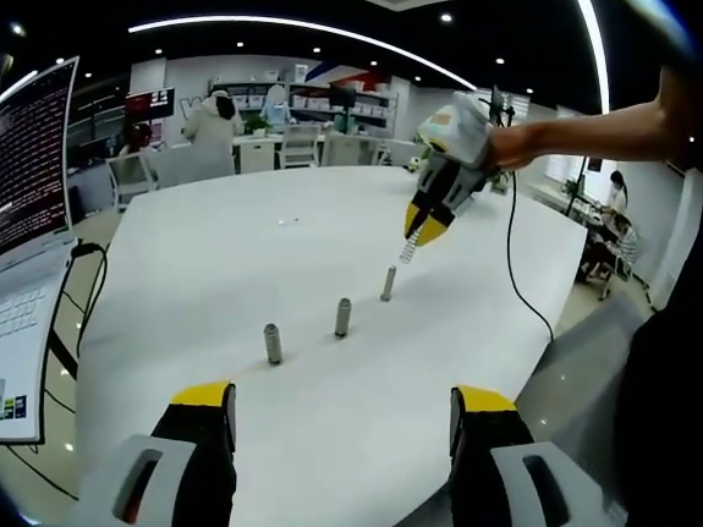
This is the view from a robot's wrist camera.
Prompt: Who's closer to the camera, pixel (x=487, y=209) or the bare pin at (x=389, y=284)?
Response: Depth-wise, of pixel (x=487, y=209) and the bare pin at (x=389, y=284), the nearer is the bare pin at (x=389, y=284).

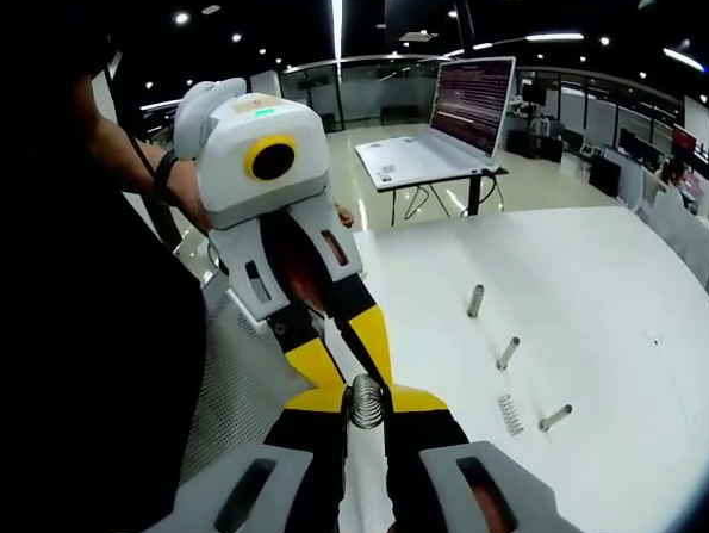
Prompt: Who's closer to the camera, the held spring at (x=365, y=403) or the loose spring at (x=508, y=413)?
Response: Depth-wise, of the held spring at (x=365, y=403) and the loose spring at (x=508, y=413), the nearer is the held spring.

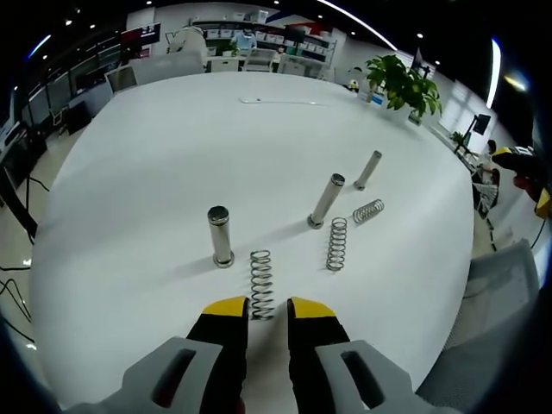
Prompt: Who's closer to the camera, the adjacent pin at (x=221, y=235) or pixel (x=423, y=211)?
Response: Depth-wise, of the adjacent pin at (x=221, y=235) and pixel (x=423, y=211), the nearer is the adjacent pin at (x=221, y=235).

